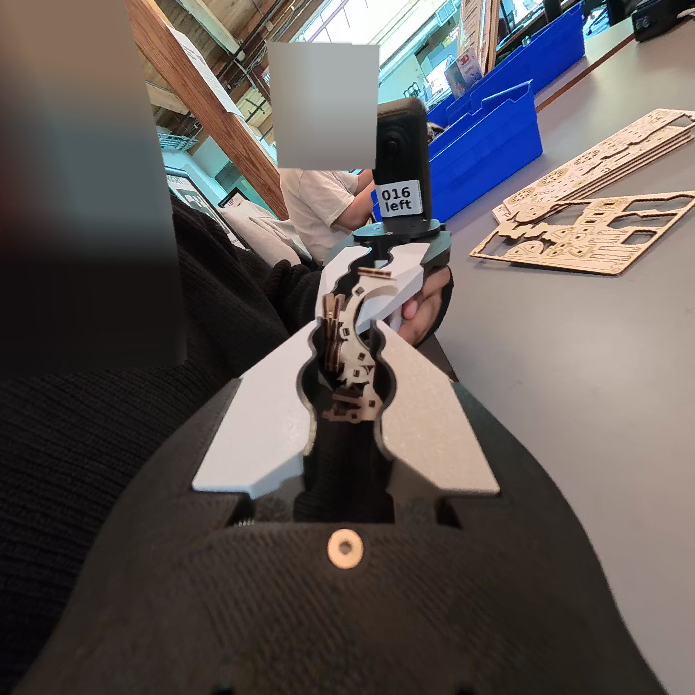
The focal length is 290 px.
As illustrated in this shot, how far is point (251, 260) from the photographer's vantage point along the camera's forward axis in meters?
0.43

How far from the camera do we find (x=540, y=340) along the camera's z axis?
227mm

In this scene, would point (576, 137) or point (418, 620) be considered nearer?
point (418, 620)

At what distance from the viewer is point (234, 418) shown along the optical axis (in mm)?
79

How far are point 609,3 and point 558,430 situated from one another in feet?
12.15

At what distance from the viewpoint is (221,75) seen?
4520 millimetres

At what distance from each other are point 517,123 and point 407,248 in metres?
0.43

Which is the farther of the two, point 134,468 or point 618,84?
point 618,84

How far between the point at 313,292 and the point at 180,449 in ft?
1.28

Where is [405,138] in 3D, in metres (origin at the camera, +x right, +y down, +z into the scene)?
(0.042, -0.152, 0.212)

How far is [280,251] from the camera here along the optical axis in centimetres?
112.9

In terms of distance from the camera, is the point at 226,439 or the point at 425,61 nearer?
the point at 226,439

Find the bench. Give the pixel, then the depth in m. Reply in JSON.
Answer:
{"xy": [545, 338], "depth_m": 0.225}

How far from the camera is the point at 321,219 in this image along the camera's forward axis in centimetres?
113.2

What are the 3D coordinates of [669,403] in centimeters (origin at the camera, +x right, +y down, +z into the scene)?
(16.5, 2.9, 15.0)

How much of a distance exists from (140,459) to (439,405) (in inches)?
7.72

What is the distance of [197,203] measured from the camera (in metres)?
0.88

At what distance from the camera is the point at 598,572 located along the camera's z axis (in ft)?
0.17
